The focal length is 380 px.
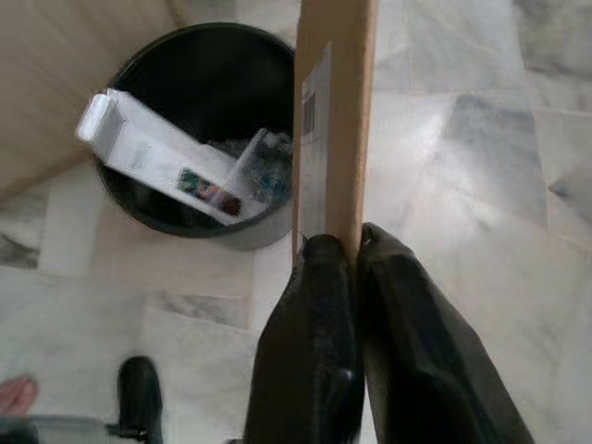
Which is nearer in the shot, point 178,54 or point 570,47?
point 178,54

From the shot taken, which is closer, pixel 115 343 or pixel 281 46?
pixel 281 46

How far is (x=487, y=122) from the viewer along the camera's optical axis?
72.9 centimetres

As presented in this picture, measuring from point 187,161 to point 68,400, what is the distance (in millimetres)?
492

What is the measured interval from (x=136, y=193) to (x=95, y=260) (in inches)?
12.24

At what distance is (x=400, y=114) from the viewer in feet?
2.44

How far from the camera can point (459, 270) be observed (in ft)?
2.23

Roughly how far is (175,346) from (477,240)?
1.913 feet

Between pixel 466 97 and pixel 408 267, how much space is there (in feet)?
2.58

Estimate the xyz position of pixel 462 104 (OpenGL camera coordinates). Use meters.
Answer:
(0.331, 0.222, -0.739)

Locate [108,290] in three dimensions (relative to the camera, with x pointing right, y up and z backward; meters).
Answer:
(-0.353, -0.140, -0.705)

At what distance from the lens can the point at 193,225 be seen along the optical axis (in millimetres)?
612

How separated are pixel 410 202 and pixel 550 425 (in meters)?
0.44

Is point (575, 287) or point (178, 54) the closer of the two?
point (178, 54)

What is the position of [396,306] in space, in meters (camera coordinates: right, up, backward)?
(0.017, -0.015, -0.062)

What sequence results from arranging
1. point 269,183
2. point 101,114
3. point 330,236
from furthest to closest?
point 269,183
point 101,114
point 330,236

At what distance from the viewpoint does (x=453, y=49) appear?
766 mm

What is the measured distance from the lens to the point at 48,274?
0.72m

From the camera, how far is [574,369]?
641 millimetres

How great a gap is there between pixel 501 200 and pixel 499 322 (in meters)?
0.22

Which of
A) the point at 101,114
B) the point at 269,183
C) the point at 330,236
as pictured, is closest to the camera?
the point at 330,236

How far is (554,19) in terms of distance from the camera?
2.535 feet

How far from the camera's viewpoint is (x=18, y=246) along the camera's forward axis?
743mm
